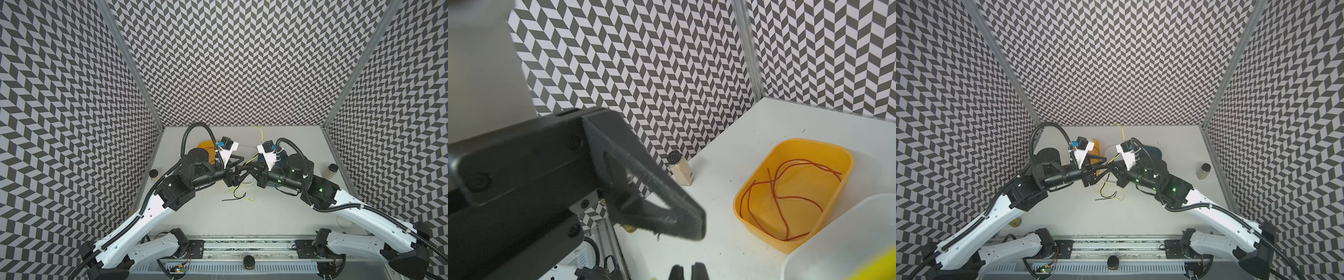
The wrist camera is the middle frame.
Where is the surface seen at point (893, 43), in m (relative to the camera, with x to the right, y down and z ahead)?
(0.461, -0.189, 0.437)

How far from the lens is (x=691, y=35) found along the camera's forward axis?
68.6 cm

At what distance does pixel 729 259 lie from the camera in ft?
1.435

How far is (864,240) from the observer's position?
34.9 cm

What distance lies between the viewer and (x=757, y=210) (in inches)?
19.26

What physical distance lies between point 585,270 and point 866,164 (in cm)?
63.4

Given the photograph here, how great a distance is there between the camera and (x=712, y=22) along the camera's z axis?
70.2 centimetres

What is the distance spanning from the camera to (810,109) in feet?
2.158

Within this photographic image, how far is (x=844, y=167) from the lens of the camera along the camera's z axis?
0.438m

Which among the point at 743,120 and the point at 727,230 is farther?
the point at 743,120

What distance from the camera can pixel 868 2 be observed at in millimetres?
443

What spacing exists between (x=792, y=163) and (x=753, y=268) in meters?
0.273

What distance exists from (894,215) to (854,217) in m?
0.073

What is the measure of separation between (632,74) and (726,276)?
21.63 inches

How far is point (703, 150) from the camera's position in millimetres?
799

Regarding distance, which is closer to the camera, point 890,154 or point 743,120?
point 890,154

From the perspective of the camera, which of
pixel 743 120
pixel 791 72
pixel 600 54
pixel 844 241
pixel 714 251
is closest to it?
pixel 844 241

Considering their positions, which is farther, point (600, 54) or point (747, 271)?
point (600, 54)

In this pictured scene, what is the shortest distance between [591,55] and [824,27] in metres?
0.603

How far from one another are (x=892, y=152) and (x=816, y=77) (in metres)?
0.278

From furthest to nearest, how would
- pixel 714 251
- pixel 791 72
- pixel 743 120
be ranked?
pixel 743 120 > pixel 791 72 > pixel 714 251

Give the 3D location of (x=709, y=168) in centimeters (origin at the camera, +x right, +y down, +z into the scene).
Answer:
(13.0, 9.3, 70.5)

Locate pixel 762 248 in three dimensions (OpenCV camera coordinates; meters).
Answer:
(0.192, 0.216, 0.424)
